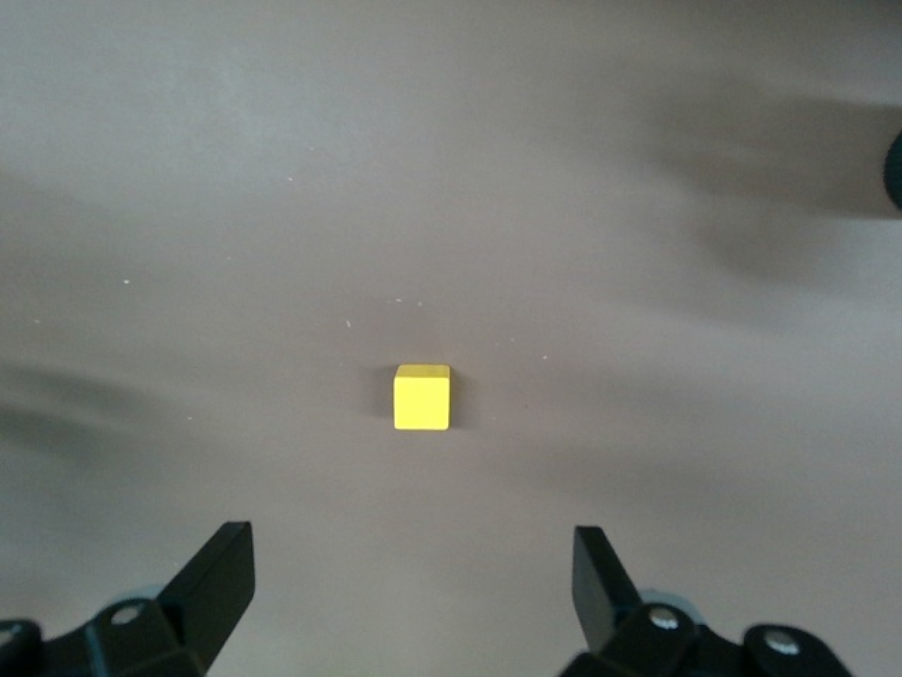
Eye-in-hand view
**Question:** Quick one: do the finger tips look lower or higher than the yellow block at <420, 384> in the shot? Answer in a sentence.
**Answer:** In the shot, the finger tips appear lower than the yellow block at <420, 384>.

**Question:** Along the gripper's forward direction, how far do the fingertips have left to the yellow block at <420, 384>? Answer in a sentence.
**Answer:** Projected onto the approach axis, the distance from the fingertips to the yellow block at <420, 384> comes to 12.8 inches.

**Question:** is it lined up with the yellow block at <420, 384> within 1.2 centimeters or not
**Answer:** no

